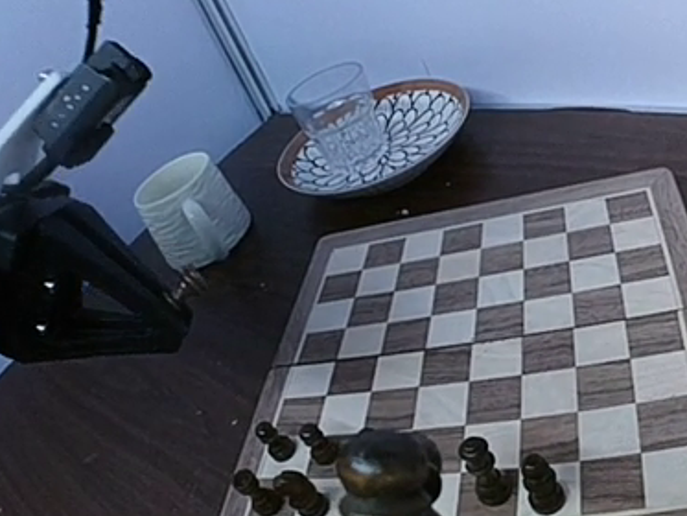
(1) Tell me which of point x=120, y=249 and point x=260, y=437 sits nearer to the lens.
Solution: Point x=120, y=249, it seems.
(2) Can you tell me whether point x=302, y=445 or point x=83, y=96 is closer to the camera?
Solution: Going with point x=83, y=96.
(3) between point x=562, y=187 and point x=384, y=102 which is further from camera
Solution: The more distant is point x=384, y=102.
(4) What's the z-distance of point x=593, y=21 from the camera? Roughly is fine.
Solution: It's roughly 20 inches from the lens.
